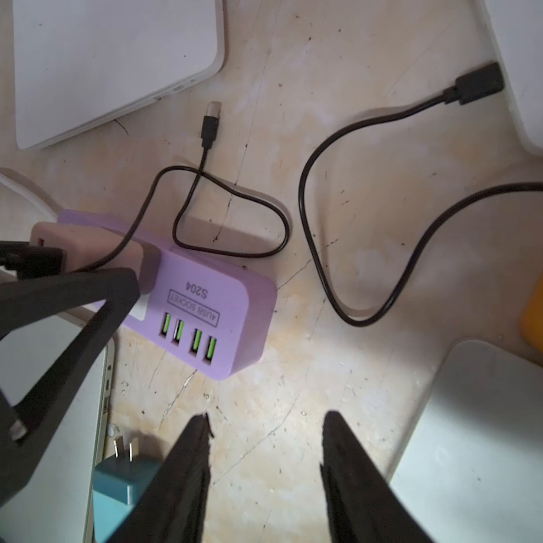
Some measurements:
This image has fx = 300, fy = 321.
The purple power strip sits 0.070 metres from the gripper's fingertips.
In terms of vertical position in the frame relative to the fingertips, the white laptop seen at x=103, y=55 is further up.
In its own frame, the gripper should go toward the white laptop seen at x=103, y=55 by 0.112 metres to the left and 0.117 metres up.
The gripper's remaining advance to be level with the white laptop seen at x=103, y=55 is 0.188 metres.
